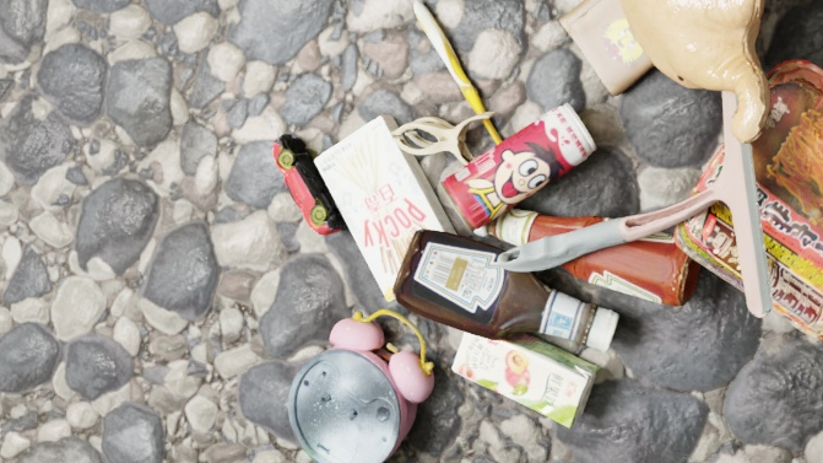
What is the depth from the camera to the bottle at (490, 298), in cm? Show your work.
Opposite edges: (402, 261), (614, 332)
Real size across the view ≈ 19.7 cm
Apparent size = √((614 − 402)² + (332 − 261)²) = 224 px
Focal length ≈ 1130 px
Depth = focal length × real size / apparent size = 1130 × 19.7 / 224 = 99.4 cm
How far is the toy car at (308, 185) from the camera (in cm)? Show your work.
Opposite edges: (283, 134), (330, 234)
Real size across the view ≈ 10.5 cm
Apparent size = √((330 − 283)² + (234 − 134)²) = 110 px
Depth = focal length × real size / apparent size = 1130 × 10.5 / 110 = 107.9 cm
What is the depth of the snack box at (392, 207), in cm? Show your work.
Opposite edges: (318, 154), (393, 298)
Real size across the view ≈ 15.2 cm
Apparent size = √((393 − 318)² + (298 − 154)²) = 162 px
Depth = focal length × real size / apparent size = 1130 × 15.2 / 162 = 106.0 cm
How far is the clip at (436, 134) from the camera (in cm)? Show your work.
Opposite edges: (392, 131), (491, 123)
Real size across the view ≈ 9.1 cm
Apparent size = √((491 − 392)² + (131 − 123)²) = 99 px
Depth = focal length × real size / apparent size = 1130 × 9.1 / 99 = 103.9 cm
